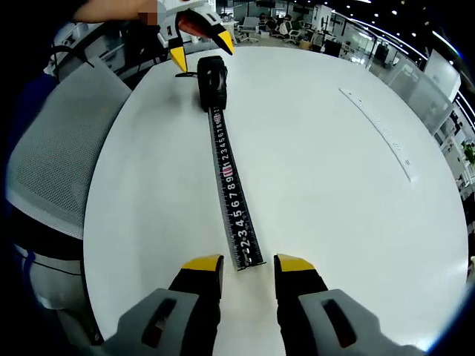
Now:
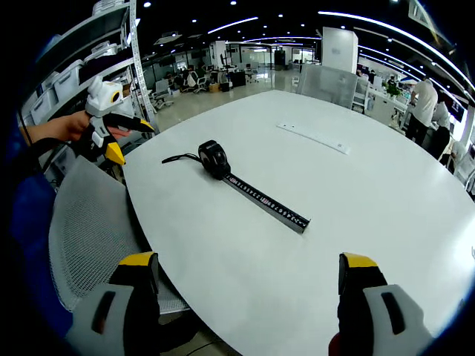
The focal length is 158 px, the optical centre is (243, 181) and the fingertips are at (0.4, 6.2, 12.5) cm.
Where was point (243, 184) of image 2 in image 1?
[223, 128]
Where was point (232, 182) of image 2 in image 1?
[214, 119]
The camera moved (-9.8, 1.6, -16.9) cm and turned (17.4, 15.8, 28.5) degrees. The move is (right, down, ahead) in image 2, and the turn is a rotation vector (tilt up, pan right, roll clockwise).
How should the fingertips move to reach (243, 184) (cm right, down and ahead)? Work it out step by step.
In image 1: (223, 128)
Lens distortion: small
With the camera's turn undone = (223, 128) rotated by (-17.4, -15.8, -28.5) degrees = (166, 201)
Disparity in x = 166 − 243 = -77 px
Pixels from centre = 166 − 243 = -77 px
Depth = (focal length × move right − pixels from centre × move ahead) ÷ disparity = (158 × (-9.8) − (-77) × (-16.9)) ÷ (-77) = (-1548.4 − 1301.3) ÷ (-77) = -2849.7 ÷ (-77) = 37.0 cm
Right of the camera ≈ 0.1 cm
Down from the camera ≈ 0.5 cm
From the fingertips = (right, down, depth) − fingertips = (0.1, 0.5, 37.0) − (0.4, 6.2, 12.5) = (-0.3, -5.7, 24.5) cm
Would the fingertips close on that exact spot? no
